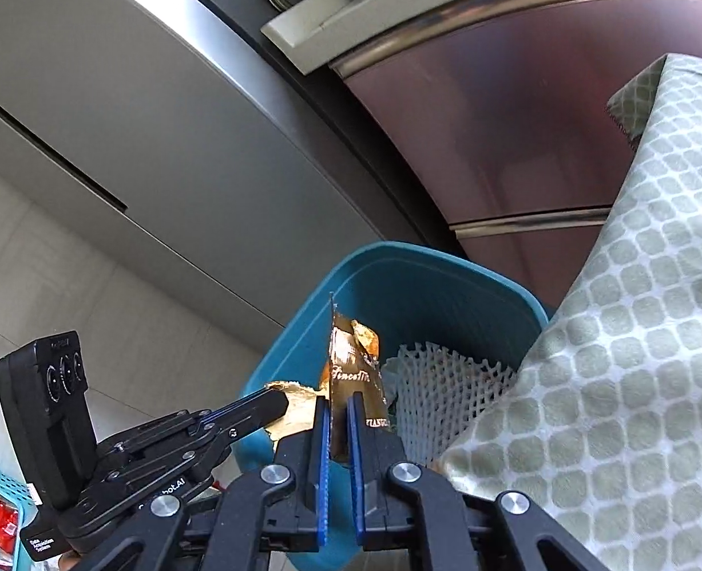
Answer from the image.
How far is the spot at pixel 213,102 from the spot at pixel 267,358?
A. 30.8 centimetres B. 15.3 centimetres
A
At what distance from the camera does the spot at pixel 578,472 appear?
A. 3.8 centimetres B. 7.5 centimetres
B
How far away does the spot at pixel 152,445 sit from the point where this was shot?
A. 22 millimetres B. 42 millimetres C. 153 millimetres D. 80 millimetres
C
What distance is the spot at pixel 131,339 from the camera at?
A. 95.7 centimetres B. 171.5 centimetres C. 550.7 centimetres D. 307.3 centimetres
A
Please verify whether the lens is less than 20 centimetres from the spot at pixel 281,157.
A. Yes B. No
B
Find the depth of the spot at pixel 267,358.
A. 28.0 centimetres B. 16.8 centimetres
A
